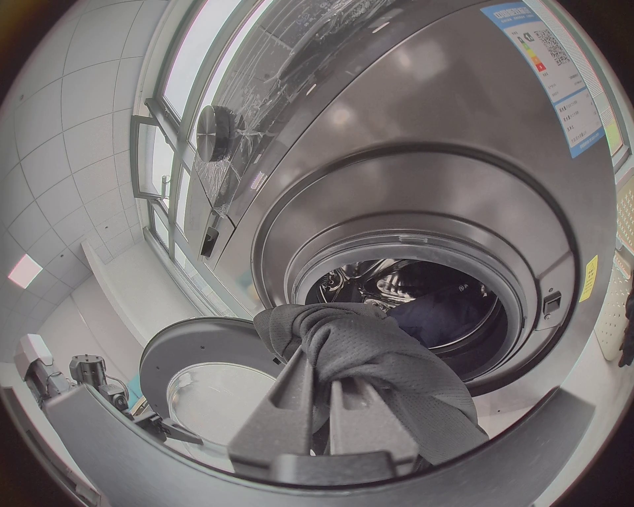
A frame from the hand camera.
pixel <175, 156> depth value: 50 inches
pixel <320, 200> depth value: 6 inches
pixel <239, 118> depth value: 5 inches
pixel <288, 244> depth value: 8 inches
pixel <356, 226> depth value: 6 inches
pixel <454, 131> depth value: 3 inches
